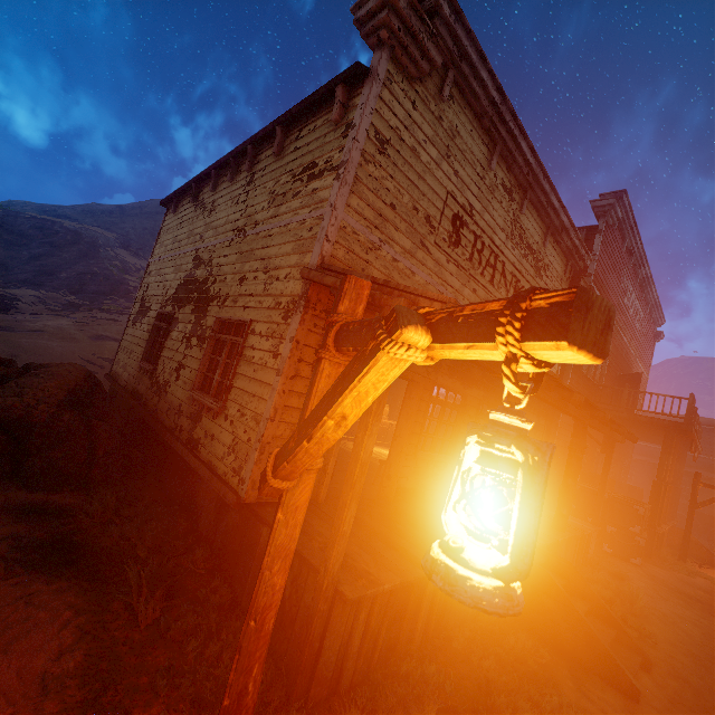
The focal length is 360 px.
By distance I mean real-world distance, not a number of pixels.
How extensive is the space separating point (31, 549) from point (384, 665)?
4139 mm

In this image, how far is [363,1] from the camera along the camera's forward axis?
5098 millimetres

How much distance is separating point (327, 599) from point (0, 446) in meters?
5.62

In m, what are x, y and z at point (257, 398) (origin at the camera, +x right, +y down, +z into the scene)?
(-1.39, 0.57, 4.97)

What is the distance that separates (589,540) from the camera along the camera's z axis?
9336mm

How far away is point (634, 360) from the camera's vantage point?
20.2m

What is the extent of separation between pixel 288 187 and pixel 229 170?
3154mm

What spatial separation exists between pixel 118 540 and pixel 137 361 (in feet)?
19.3

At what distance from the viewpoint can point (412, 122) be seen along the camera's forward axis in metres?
5.75

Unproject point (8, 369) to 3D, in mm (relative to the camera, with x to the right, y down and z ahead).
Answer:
(-5985, 201, 6129)

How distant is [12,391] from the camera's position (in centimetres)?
564

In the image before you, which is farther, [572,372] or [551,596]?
[572,372]

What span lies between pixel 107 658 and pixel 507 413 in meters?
4.06

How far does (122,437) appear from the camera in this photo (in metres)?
7.16

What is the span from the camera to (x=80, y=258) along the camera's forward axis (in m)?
30.8

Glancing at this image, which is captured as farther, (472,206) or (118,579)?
(472,206)

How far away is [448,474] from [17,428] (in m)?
7.66

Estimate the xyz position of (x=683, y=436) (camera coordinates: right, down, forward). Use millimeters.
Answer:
(13301, 3217, 14602)

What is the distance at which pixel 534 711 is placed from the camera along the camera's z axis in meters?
3.81

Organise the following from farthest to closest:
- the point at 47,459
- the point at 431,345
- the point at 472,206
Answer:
1. the point at 472,206
2. the point at 47,459
3. the point at 431,345

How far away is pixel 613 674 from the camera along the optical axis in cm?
461

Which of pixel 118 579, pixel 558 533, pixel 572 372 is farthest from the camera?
pixel 572 372

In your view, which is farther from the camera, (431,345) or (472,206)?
(472,206)
